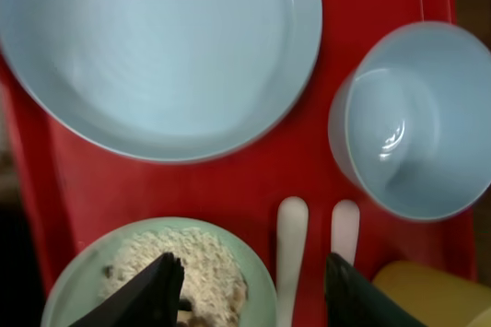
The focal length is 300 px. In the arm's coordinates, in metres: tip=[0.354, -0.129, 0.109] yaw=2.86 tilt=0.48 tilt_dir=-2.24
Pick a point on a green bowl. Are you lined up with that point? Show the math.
Green bowl: pixel (259, 307)
Where the gripper would land: (219, 209)
Offset right in the picture ≈ 0.022 m
Offset up in the picture ≈ -0.056 m
Picture right, in the arm's axes = (cos(yaw), sin(yaw)) = (cos(2.86), sin(2.86)) = (-0.961, 0.278)
Picture up, in the arm's axes = (-sin(yaw), cos(yaw)) = (-0.278, -0.961)
Move = offset right * picture right + offset up * picture up = 0.022 * (-0.961, 0.278) + (-0.056) * (-0.278, -0.961) = (-0.006, 0.060) m
Goal = tip + move = (0.354, -0.129) + (-0.006, 0.060) = (0.348, -0.069) m
Distance to move = sqrt((-0.006)^2 + 0.060^2) = 0.060 m
Lined up (within 0.02 m)? 0.060 >= 0.02, so no
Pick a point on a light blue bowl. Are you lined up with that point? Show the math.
Light blue bowl: pixel (419, 128)
Where the gripper would land: (219, 209)
Offset right in the picture ≈ 0.154 m
Offset up in the picture ≈ 0.060 m
Picture right, in the arm's axes = (cos(yaw), sin(yaw)) = (cos(2.86), sin(2.86)) = (-0.961, 0.278)
Picture up, in the arm's axes = (-sin(yaw), cos(yaw)) = (-0.278, -0.961)
Move = offset right * picture right + offset up * picture up = 0.154 * (-0.961, 0.278) + 0.060 * (-0.278, -0.961) = (-0.165, -0.015) m
Goal = tip + move = (0.354, -0.129) + (-0.165, -0.015) = (0.189, -0.144) m
Distance to move = sqrt((-0.165)^2 + (-0.015)^2) = 0.166 m
Lined up (within 0.02 m)? 0.166 >= 0.02, so no
